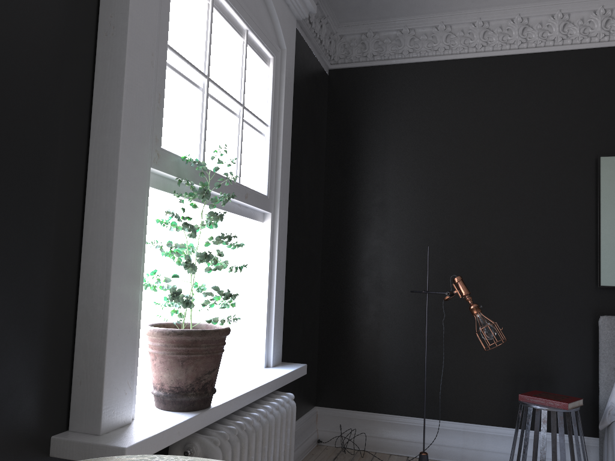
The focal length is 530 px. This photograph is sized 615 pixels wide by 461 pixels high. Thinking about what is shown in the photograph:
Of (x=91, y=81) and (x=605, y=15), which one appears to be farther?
(x=605, y=15)

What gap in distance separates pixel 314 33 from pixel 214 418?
3.43 m

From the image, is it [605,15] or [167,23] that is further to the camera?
[605,15]

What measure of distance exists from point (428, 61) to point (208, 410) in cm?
385

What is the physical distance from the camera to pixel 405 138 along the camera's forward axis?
16.0ft

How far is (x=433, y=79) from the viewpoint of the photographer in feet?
15.9

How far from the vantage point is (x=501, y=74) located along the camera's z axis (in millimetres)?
4676

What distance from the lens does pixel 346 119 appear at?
5.05 metres

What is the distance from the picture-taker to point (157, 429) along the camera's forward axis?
76.0 inches

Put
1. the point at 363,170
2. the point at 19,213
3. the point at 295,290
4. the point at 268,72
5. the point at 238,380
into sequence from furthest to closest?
the point at 363,170
the point at 295,290
the point at 268,72
the point at 238,380
the point at 19,213

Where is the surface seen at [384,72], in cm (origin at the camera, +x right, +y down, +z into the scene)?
(72, -158, 499)

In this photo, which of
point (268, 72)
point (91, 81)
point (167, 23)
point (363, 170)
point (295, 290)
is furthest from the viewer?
point (363, 170)

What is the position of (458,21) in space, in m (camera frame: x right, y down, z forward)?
(1.34, -1.95, 4.74)

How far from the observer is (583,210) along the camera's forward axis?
4.39m

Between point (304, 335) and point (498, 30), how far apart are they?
3151 mm

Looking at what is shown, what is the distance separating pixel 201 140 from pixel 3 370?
1377mm

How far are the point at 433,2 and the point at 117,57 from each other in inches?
137

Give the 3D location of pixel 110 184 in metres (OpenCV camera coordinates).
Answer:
(-0.71, -0.20, 1.90)

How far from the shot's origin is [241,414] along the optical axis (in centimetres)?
260

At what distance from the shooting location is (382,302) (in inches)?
189

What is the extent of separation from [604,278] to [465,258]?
3.55ft

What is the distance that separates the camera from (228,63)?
2859mm

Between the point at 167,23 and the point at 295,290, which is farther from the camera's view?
the point at 295,290
